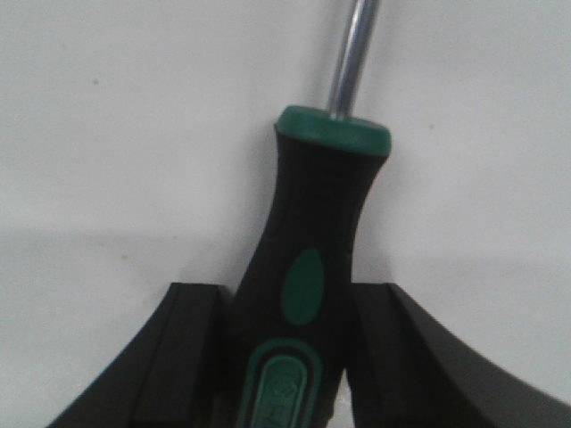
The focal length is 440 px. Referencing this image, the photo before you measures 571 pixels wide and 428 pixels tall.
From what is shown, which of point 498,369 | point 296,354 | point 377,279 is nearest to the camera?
point 498,369

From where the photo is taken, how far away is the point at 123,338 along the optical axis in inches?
4.68

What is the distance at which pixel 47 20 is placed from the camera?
0.326ft

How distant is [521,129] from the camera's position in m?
0.11

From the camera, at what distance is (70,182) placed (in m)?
0.11

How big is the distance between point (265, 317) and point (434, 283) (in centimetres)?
5.2

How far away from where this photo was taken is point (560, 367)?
0.13m

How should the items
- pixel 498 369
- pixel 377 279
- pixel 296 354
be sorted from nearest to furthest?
pixel 498 369, pixel 296 354, pixel 377 279

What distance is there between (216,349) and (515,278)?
0.275ft

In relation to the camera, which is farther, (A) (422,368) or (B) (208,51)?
(B) (208,51)

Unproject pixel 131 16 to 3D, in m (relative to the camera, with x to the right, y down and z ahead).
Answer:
(-0.034, -0.041, 0.100)

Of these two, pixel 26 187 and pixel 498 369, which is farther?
pixel 26 187

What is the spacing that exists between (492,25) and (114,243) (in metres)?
0.11

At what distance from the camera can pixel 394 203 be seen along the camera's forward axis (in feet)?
0.38

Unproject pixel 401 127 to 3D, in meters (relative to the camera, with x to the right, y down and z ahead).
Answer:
(0.029, -0.018, 0.110)

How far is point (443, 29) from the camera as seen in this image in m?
0.10

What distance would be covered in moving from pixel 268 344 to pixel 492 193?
7.0 centimetres

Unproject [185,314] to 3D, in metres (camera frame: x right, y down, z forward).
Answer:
(-0.021, 0.024, 0.094)

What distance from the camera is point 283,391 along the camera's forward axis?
0.10 meters

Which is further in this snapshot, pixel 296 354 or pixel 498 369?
pixel 296 354

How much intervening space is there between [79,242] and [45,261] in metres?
0.01

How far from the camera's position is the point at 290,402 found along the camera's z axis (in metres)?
0.10
